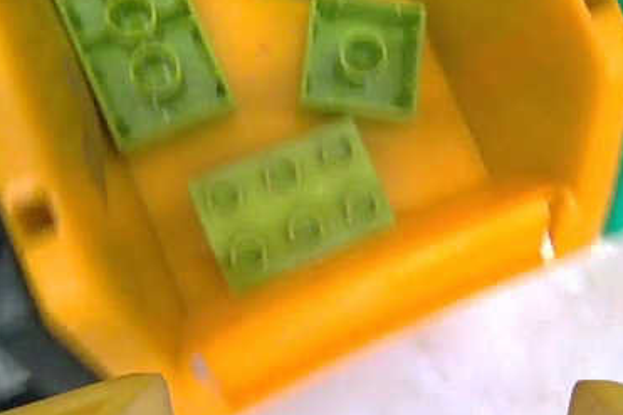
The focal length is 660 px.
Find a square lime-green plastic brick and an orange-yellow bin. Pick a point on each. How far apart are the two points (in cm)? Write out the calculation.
Square lime-green plastic brick: pixel (363, 54), depth ≈ 18.2 cm
Orange-yellow bin: pixel (504, 163), depth ≈ 19.0 cm
Difference across the image ≈ 5.0 cm
Depth difference = 19.0 − 18.2 = 0.8 cm
Total distance = √(difference across the image² + depth difference²) = √(5.0² + 0.8²) = 5.1 cm
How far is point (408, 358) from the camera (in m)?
0.199
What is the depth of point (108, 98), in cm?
17.3
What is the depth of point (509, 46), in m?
0.163
